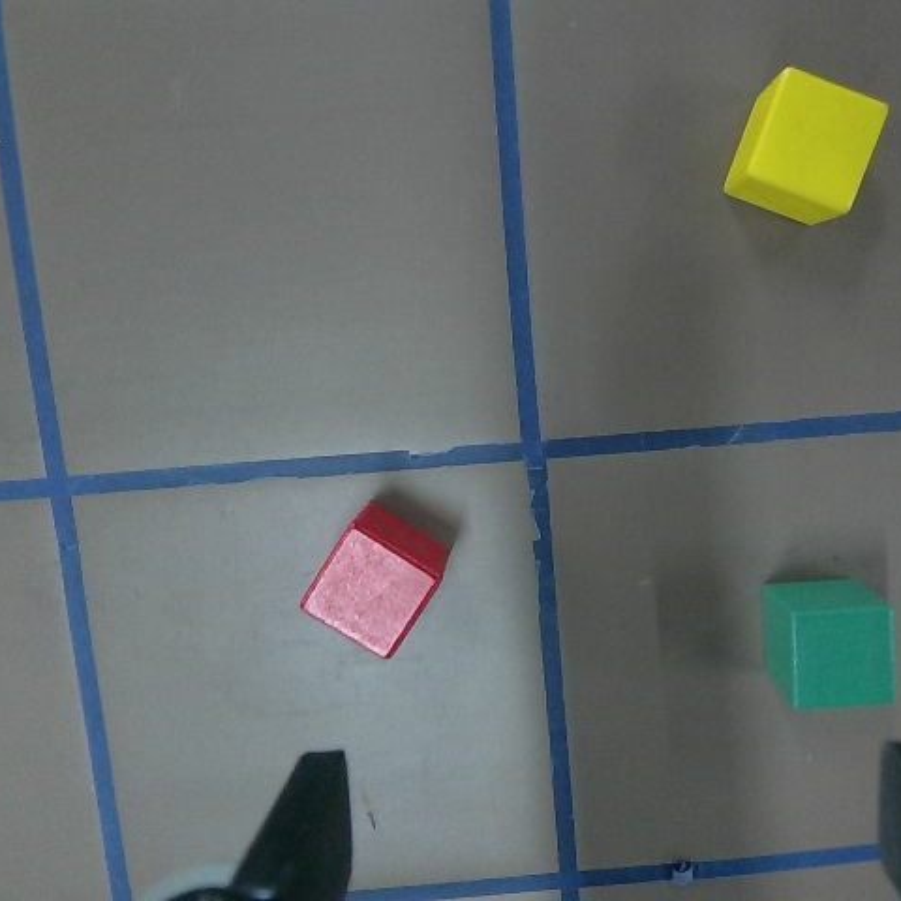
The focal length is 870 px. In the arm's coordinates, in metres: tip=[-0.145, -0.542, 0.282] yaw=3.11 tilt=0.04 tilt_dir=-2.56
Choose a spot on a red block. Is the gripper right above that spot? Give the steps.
Red block: at (370, 592)
Where the gripper would land: (549, 517)
Gap right in the image ~ -0.084 m
Gap up in the image ~ -0.025 m
Image right, in the arm's axes = (cos(yaw), sin(yaw)) = (cos(3.11), sin(3.11)) = (-1.000, 0.032)
Image up, in the arm's axes = (-sin(yaw), cos(yaw)) = (-0.032, -1.000)
Move = gap right * image right + gap up * image up = -0.084 * (-1.000, 0.032) + (-0.025) * (-0.032, -1.000) = (0.085, 0.022) m
New position = tip + move = (-0.145, -0.542) + (0.085, 0.022) = (-0.060, -0.520) m
Distance to move = sqrt(0.085**2 + 0.022**2) = 0.088 m
Lined up (within 0.02 m)? 0.088 >= 0.02, so no
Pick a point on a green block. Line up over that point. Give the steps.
Green block: at (828, 629)
Where the gripper would land: (549, 517)
Gap right in the image ~ 0.127 m
Gap up in the image ~ -0.049 m
Image right, in the arm's axes = (cos(yaw), sin(yaw)) = (cos(3.11), sin(3.11)) = (-1.000, 0.032)
Image up, in the arm's axes = (-sin(yaw), cos(yaw)) = (-0.032, -1.000)
Move = gap right * image right + gap up * image up = 0.127 * (-1.000, 0.032) + (-0.049) * (-0.032, -1.000) = (-0.125, 0.053) m
New position = tip + move = (-0.145, -0.542) + (-0.125, 0.053) = (-0.270, -0.489) m
Distance to move = sqrt((-0.125)**2 + 0.053**2) = 0.136 m
Lined up before the move (within 0.02 m)? 0.136 >= 0.02, so no
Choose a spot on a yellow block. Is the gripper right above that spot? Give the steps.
Yellow block: at (811, 132)
Where the gripper would land: (549, 517)
Gap right in the image ~ 0.116 m
Gap up in the image ~ 0.174 m
Image right, in the arm's axes = (cos(yaw), sin(yaw)) = (cos(3.11), sin(3.11)) = (-1.000, 0.032)
Image up, in the arm's axes = (-sin(yaw), cos(yaw)) = (-0.032, -1.000)
Move = gap right * image right + gap up * image up = 0.116 * (-1.000, 0.032) + 0.174 * (-0.032, -1.000) = (-0.122, -0.170) m
New position = tip + move = (-0.145, -0.542) + (-0.122, -0.170) = (-0.267, -0.712) m
Distance to move = sqrt((-0.122)**2 + (-0.170)**2) = 0.209 m
Lined up (within 0.02 m)? 0.209 >= 0.02, so no
